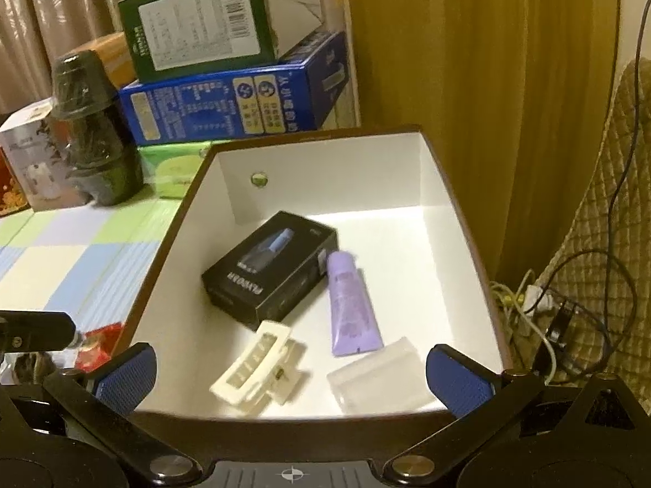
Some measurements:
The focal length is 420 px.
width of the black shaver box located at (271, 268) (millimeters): 91
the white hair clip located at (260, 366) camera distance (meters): 0.338
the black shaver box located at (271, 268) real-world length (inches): 5.6
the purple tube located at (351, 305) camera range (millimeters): 386
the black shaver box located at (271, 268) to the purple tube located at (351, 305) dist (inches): 3.3
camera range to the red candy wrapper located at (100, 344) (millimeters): 391
